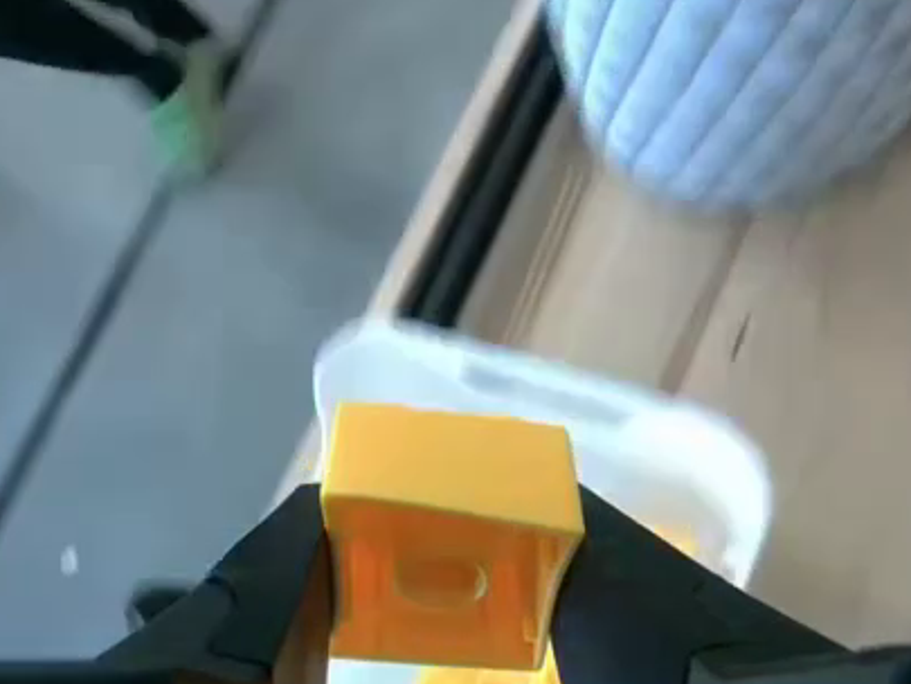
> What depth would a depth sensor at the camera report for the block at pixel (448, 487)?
8.7 centimeters from the camera.
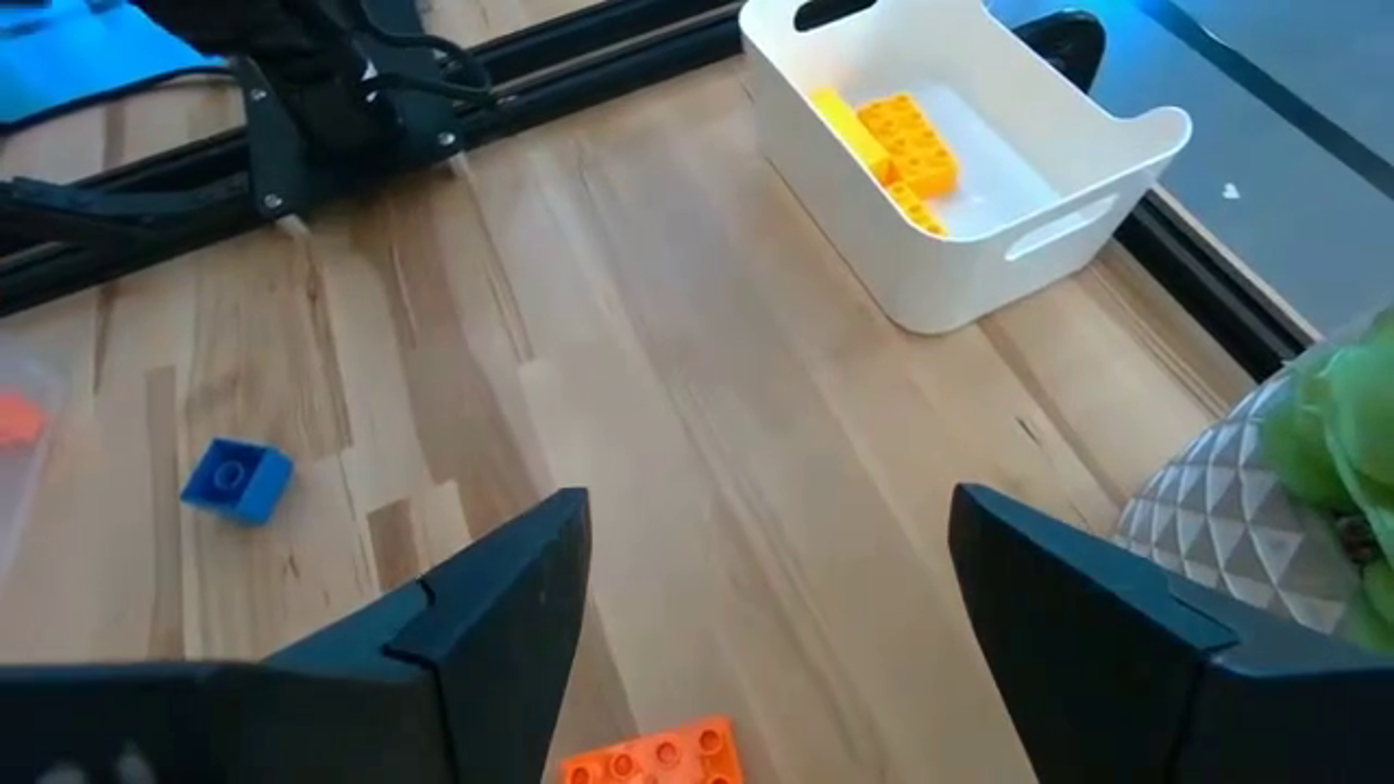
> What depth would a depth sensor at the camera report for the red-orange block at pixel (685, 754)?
25.4 centimeters from the camera.
